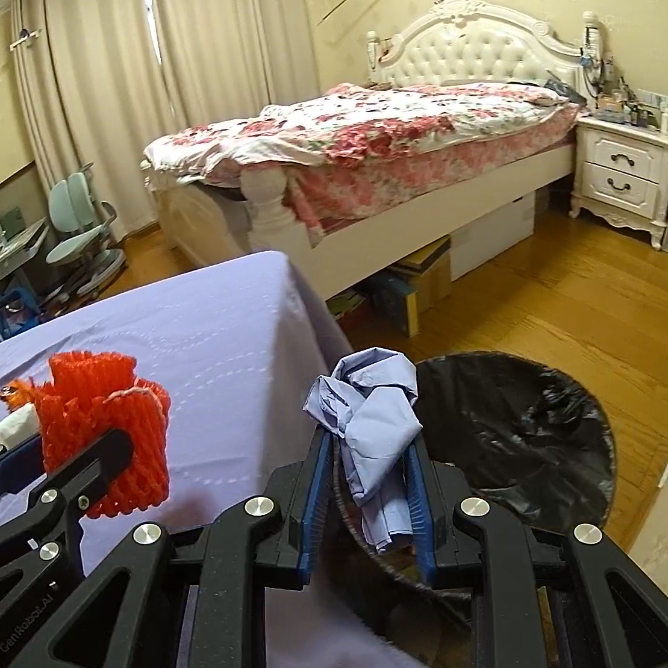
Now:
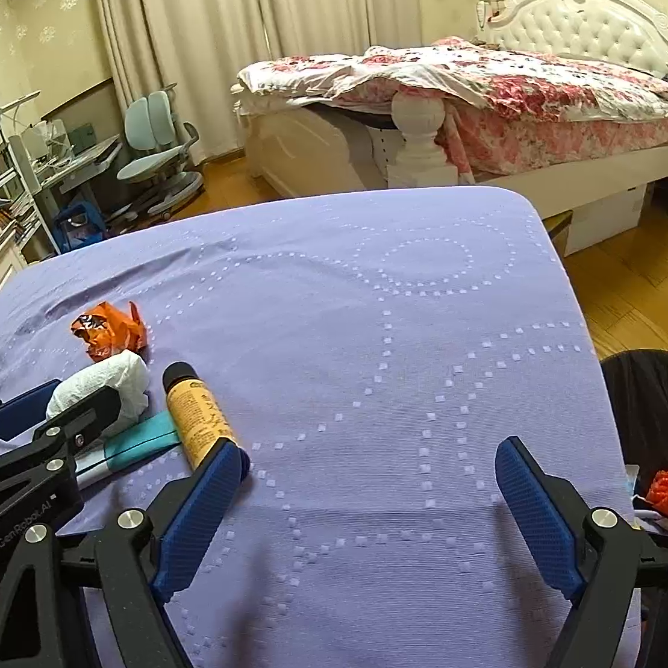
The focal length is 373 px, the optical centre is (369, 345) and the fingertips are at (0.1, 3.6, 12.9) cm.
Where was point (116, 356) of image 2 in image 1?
[19, 410]
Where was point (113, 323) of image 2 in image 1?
[20, 390]
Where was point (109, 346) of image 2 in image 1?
[18, 404]
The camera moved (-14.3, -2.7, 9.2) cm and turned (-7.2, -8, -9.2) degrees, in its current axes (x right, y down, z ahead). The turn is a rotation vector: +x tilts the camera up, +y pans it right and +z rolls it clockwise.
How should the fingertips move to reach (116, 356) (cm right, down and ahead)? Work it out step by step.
In image 1: (19, 410)
Lens distortion: large, but it mostly cancels out here
Corrected for the turn = (19, 410) rotated by (7.2, 8, 9.2) degrees = (106, 312)
Disparity in y = 312 - 356 = -44 px
Pixels from centre = 312 - 345 = -33 px
Depth = (focal length * move down - pixels from centre * move ahead) / disparity = (373 * (-2.7) - (-33) * 9.2) / (-44) = (-1007.1 - (-303.6)) / (-44) = -703.5 / (-44) = 16.0 cm
Right of the camera: about -13.1 cm
Down from the camera: about 0.6 cm
From the fingertips = (right, down, depth) - fingertips = (-13.1, 0.6, 16.0) - (0.1, 3.6, 12.9) = (-13.2, -3.0, 3.1) cm
Between the fingers? no
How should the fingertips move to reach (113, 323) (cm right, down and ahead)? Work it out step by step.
In image 1: (20, 390)
Lens distortion: large, but it mostly cancels out here
Corrected for the turn = (20, 390) rotated by (7.2, 8, 9.2) degrees = (107, 294)
Disparity in y = 294 - 323 = -29 px
Pixels from centre = 294 - 345 = -51 px
Depth = (focal length * move down - pixels from centre * move ahead) / disparity = (373 * (-2.7) - (-51) * 9.2) / (-29) = (-1007.1 - (-469.2)) / (-29) = -537.9 / (-29) = 18.5 cm
Right of the camera: about -15.4 cm
Down from the camera: about -1.4 cm
From the fingertips = (right, down, depth) - fingertips = (-15.4, -1.4, 18.5) - (0.1, 3.6, 12.9) = (-15.5, -5.0, 5.6) cm
Between the fingers? no
